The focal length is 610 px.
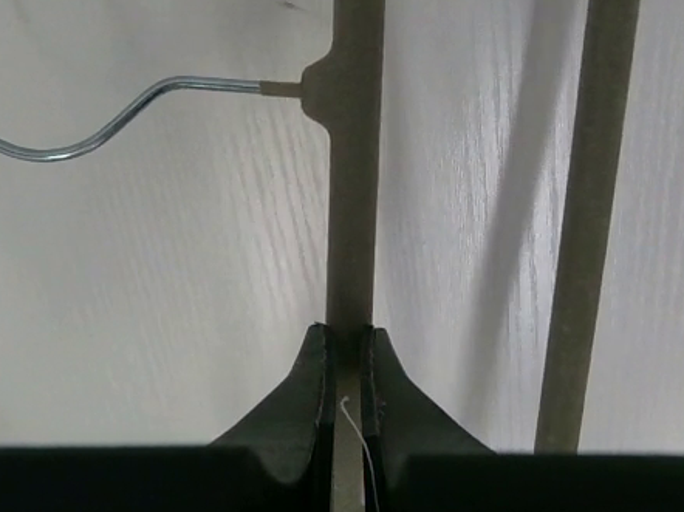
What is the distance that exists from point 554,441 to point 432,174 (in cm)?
9.0

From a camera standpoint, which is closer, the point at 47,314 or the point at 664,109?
the point at 664,109

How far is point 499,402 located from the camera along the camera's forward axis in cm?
22.9

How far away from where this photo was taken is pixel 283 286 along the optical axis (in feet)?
0.718

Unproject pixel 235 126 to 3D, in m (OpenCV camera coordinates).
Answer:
(-0.034, -0.042, 0.197)

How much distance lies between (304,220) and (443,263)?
0.050 m

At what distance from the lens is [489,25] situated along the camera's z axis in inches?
6.96

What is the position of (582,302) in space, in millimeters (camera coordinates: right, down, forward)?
(64, 12, 158)

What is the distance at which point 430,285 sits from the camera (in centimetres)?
21.2

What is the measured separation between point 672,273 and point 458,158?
0.084 m

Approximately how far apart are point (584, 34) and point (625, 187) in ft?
0.182

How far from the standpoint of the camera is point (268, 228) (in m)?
0.211

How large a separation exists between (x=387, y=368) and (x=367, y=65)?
75 millimetres

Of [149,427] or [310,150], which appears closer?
[310,150]

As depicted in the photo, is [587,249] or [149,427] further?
[149,427]

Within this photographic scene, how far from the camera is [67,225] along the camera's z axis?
21.8cm

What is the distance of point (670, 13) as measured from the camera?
0.170 metres

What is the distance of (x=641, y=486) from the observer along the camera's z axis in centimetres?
3.2

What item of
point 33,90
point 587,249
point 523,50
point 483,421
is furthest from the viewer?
point 483,421

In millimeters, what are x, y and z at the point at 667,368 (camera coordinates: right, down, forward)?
(120, 42, 215)

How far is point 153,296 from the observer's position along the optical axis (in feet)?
0.743

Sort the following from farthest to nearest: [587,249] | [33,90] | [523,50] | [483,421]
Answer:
[483,421] > [33,90] > [523,50] > [587,249]

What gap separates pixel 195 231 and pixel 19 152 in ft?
0.213
